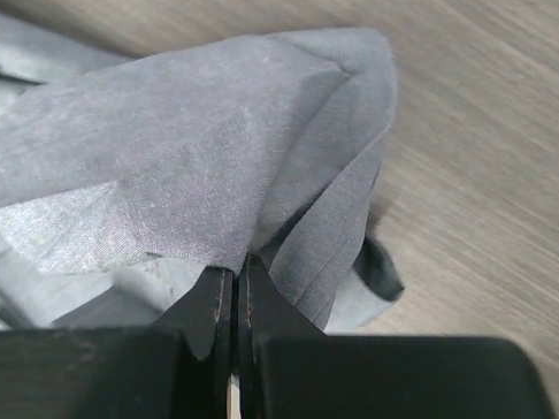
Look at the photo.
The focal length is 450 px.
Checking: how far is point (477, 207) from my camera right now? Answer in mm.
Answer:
About 260 millimetres from the camera.
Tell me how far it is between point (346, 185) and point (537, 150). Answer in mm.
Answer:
The distance is about 141 millimetres.
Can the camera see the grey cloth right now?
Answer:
yes
